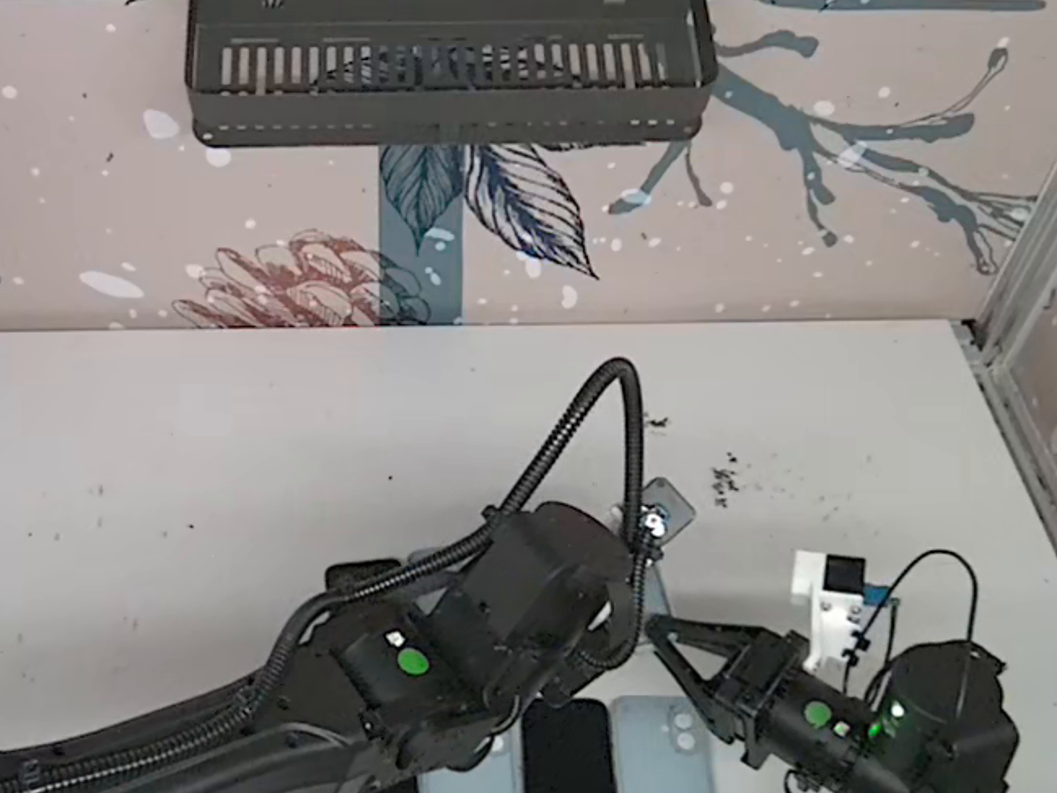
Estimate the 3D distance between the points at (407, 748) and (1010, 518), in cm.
80.0
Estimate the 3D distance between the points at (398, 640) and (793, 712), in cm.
30.2
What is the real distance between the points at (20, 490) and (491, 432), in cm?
45.7
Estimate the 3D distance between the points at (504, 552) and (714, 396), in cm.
69.2
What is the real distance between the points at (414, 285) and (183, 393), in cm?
26.8
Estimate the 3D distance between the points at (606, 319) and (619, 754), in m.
0.505
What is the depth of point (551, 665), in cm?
64.0
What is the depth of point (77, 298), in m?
1.256
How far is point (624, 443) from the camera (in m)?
0.639
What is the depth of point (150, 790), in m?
0.479
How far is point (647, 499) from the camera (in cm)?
67.0
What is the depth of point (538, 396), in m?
1.222
